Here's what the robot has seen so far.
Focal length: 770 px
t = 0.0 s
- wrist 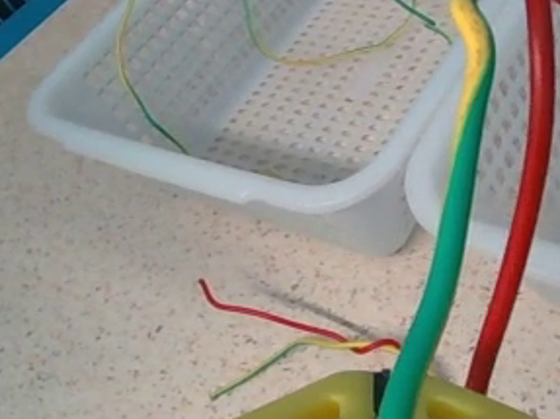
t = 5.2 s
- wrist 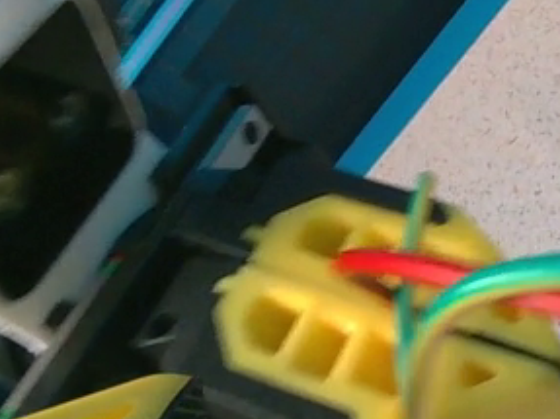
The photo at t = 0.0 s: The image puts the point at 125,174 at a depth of 57 centimetres.
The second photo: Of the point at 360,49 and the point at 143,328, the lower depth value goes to the point at 143,328.
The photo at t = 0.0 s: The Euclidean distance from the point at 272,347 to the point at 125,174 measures 21 centimetres.
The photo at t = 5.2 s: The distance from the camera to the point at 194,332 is 15 centimetres.
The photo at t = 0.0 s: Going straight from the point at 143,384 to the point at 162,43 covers 23 centimetres.
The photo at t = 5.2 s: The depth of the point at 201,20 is 67 centimetres.
